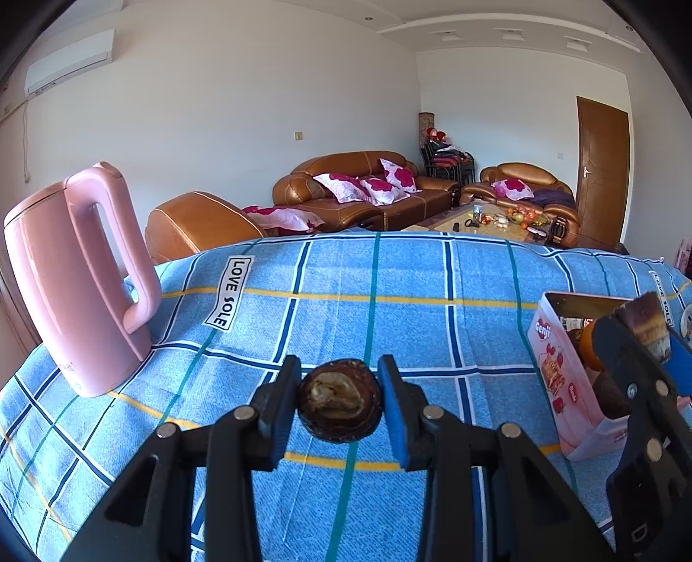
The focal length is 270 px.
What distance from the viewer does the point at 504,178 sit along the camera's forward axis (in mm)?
2789

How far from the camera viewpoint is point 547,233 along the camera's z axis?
136.0 cm

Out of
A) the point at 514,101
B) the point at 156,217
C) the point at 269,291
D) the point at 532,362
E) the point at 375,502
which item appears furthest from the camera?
the point at 514,101

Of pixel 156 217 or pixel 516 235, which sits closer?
pixel 156 217

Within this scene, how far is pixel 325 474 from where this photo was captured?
0.14 metres

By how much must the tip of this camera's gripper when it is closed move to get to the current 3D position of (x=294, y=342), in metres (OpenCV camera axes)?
(-0.041, 0.009, 0.111)

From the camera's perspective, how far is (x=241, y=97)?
68.28 inches

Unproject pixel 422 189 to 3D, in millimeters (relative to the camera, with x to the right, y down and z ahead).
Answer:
(1003, -1261, 2870)

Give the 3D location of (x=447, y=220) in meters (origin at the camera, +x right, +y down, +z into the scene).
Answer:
(0.708, -0.486, 1.566)

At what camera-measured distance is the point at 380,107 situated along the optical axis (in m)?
2.87

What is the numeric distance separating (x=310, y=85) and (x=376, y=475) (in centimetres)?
306.9

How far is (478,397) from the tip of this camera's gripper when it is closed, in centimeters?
12.1

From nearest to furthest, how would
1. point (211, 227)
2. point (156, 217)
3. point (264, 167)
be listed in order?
point (211, 227) < point (156, 217) < point (264, 167)

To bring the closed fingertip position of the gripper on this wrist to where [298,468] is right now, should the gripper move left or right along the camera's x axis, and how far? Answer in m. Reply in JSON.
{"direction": "left", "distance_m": 0.025}

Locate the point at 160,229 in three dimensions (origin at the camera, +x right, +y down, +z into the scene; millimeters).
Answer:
(-864, -320, 1047)

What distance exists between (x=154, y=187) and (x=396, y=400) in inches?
87.68

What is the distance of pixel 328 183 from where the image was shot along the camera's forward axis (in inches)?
83.24

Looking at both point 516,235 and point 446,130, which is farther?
point 446,130

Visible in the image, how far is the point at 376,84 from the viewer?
2678 mm

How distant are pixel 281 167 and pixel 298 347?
2.48 metres

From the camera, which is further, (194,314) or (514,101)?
(514,101)

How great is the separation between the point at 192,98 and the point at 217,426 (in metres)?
2.43

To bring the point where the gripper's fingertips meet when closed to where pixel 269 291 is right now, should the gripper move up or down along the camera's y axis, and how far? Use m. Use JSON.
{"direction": "up", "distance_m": 0.040}

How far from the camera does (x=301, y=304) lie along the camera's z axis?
0.869ft

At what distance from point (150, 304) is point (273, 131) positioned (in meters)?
2.48

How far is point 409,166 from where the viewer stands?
10.326ft
